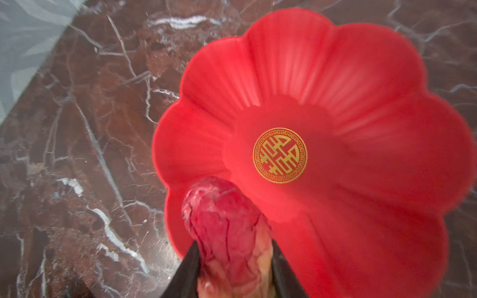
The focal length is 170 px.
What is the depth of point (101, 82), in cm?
27.2
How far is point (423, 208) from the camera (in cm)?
12.5
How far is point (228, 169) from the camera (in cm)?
20.0
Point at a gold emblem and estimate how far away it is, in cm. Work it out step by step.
Position in the image: (280, 155)
Edges: (279, 127), (279, 183)
Size in the image = 183 - 127 = 56 px
True size ≈ 6.0 cm
Distance from the camera = focal length × true size / size in the image = 170 × 6.0 / 56 = 18.2 cm
